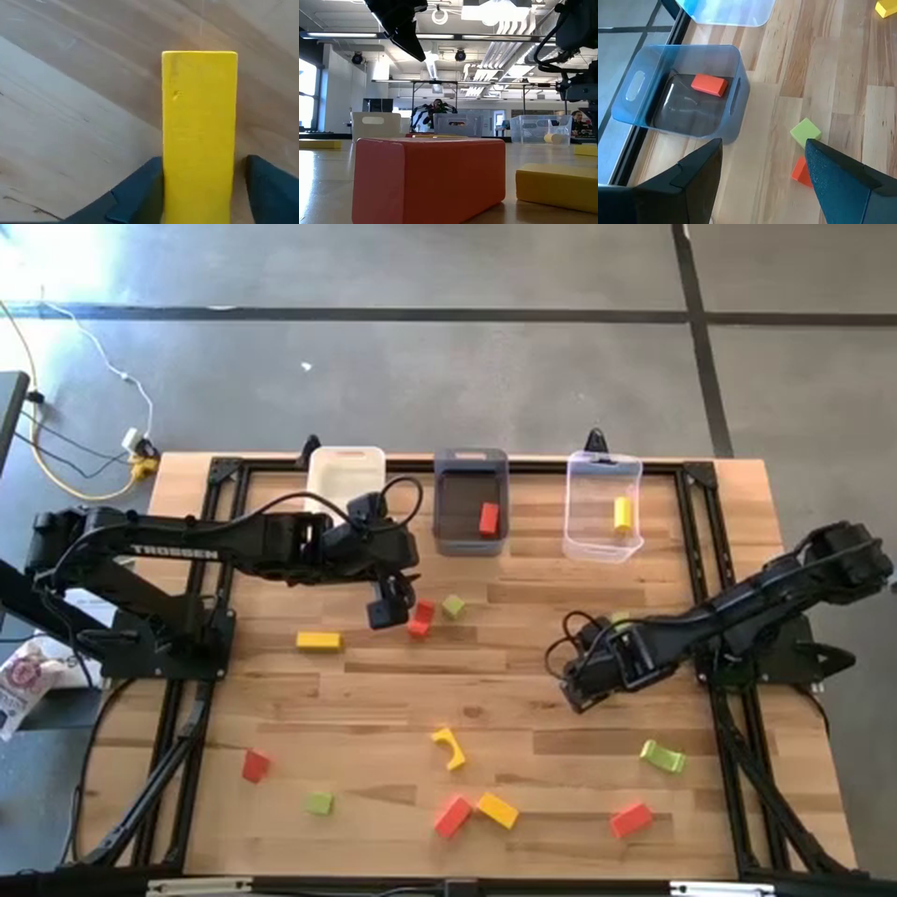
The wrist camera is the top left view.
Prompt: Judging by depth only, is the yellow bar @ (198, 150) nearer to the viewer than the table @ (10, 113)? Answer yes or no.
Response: Yes

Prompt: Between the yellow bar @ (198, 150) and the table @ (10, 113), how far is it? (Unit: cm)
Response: 7.7cm

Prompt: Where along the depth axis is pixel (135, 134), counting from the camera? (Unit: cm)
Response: 10.9cm

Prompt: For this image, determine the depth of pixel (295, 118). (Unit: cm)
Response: 9.8cm

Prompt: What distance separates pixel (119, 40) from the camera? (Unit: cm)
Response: 10.4cm

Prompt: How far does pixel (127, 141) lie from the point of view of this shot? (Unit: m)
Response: 0.110m

